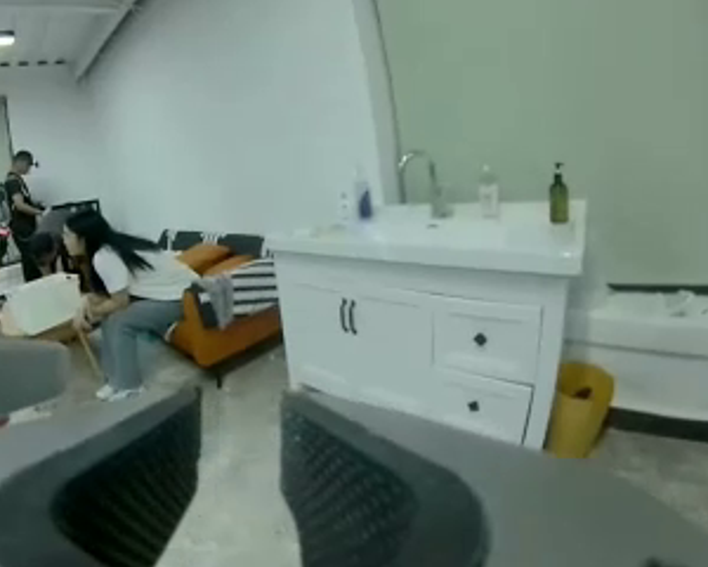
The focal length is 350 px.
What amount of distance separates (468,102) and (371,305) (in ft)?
3.034

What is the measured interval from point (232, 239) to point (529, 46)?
1.887 m

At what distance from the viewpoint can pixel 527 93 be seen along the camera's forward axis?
1.259 meters

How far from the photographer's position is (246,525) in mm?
1037

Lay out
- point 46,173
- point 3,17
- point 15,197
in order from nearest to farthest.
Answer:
point 3,17
point 15,197
point 46,173

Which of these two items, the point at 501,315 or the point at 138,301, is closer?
the point at 501,315

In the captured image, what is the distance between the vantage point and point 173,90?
217.4 centimetres

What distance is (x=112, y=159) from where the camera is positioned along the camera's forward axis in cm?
320.3

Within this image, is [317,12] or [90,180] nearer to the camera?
[317,12]

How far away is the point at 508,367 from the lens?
996mm

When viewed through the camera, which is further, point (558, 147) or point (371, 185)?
point (371, 185)

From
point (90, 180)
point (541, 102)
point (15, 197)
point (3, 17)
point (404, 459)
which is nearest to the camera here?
point (404, 459)

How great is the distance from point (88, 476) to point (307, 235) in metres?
1.273

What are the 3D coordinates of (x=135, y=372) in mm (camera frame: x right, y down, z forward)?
(-1047, 487, 1558)

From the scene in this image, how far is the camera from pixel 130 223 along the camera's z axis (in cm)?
329.8

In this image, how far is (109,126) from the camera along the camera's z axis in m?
3.049

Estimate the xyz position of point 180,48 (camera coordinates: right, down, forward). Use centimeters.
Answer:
(-116.7, -168.2, 197.4)

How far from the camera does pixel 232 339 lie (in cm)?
175.1

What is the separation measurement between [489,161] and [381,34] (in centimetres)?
75.9

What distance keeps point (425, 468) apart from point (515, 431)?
3.740 ft

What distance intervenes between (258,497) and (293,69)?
1.863m

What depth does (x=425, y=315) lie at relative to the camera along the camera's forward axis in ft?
3.557

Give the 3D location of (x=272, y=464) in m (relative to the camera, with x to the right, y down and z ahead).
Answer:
(-0.273, 0.692, 1.299)
